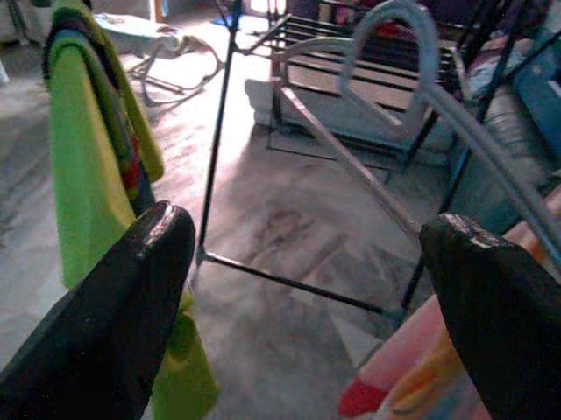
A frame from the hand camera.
Q1. distance from camera to the surface at (313, 236)? Tell me briefly.
A1. It's roughly 107.8 cm from the lens.

Q2. Can you see whether the surface at (9, 304) or the surface at (120, 280) is farther from the camera? Tell me briefly.
A2. The more distant is the surface at (9, 304).

Q3. What's the range from the camera to the surface at (348, 291)? Tell me briefly.
A3. 93.9 cm from the camera.

Q4. The surface at (533, 275) or the surface at (429, 224): which one is nearer the camera? Tell me briefly.
A4. The surface at (533, 275) is closer to the camera.

